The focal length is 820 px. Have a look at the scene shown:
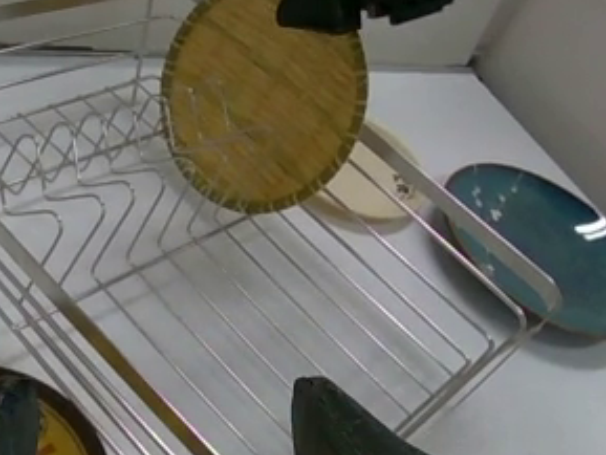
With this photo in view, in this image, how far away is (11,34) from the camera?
28.38 inches

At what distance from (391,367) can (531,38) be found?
571 mm

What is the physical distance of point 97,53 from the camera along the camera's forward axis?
2.520 feet

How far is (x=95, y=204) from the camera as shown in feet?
2.037

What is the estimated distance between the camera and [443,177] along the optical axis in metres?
0.849

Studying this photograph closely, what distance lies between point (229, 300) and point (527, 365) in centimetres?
25.6

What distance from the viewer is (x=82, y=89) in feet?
2.365

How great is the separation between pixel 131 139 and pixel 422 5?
0.936ft

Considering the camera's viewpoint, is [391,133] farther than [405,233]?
Yes

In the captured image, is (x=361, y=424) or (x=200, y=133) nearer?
(x=361, y=424)

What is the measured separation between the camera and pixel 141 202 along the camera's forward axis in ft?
2.114

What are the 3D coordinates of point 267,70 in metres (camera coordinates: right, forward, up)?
(-0.028, 0.623, 0.116)

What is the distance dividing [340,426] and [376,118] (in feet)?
2.576

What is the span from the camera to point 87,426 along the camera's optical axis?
0.461 m

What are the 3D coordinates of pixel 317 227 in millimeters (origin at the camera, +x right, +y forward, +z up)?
(11, 712, -1)

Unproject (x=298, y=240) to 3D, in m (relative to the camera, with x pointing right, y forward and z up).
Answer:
(-0.005, 0.690, -0.011)

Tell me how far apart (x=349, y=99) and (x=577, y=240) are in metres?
0.342

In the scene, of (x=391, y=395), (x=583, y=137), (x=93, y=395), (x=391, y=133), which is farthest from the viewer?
(x=583, y=137)

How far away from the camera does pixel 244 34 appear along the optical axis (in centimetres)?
62.4

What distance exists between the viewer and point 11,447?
123mm

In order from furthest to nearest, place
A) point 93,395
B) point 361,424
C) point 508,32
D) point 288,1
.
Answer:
1. point 508,32
2. point 288,1
3. point 93,395
4. point 361,424

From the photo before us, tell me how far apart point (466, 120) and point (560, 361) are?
1.118ft

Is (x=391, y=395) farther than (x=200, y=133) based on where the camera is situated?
No
